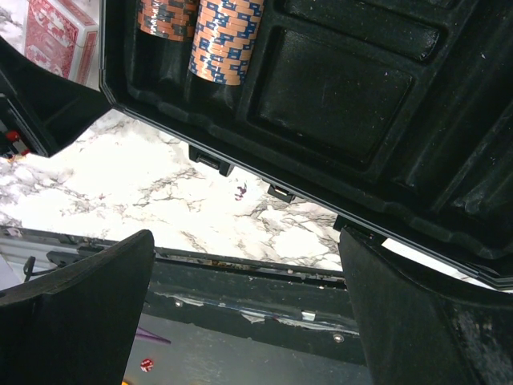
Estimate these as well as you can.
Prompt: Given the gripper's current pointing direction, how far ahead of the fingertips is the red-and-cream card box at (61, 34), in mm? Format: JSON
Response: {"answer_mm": 218}

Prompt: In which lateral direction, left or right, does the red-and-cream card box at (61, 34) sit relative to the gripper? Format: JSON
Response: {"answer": "left"}

